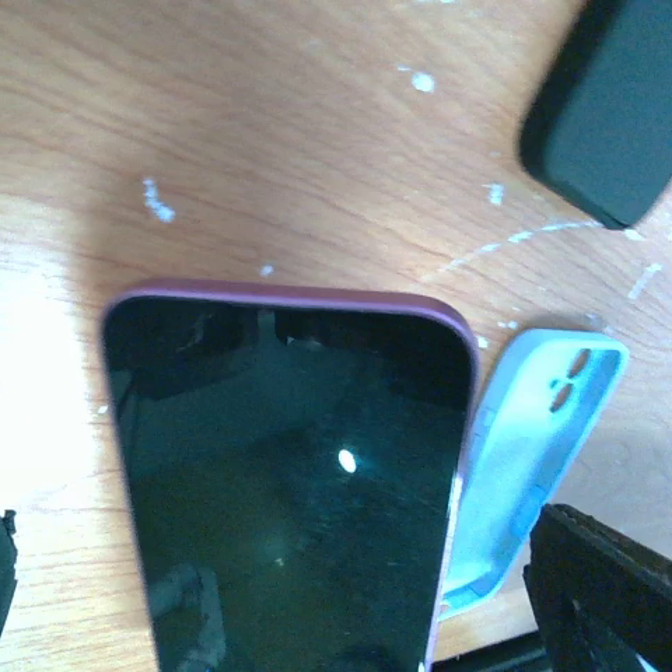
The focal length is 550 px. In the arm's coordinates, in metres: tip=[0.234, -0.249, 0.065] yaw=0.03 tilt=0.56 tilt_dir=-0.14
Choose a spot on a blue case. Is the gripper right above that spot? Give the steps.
Blue case: pixel (532, 448)
Going straight down, the gripper lands at: (202, 450)
Error right in the picture ≈ 0.174 m
Error up in the picture ≈ -0.096 m
Picture right, in the arm's axes = (cos(yaw), sin(yaw)) = (cos(0.03), sin(0.03)) = (1.000, 0.030)
Picture up, in the arm's axes = (-sin(yaw), cos(yaw)) = (-0.030, 1.000)
Move = error right × picture right + error up × picture up = 0.174 × (1.000, 0.030) + (-0.096) × (-0.030, 1.000) = (0.177, -0.091) m
Goal = tip + move = (0.234, -0.249) + (0.177, -0.091) = (0.411, -0.340) m
Distance to move = √(0.177² + (-0.091)²) = 0.199 m
Lined up (within 0.02 m)? 0.199 ≥ 0.02, so no
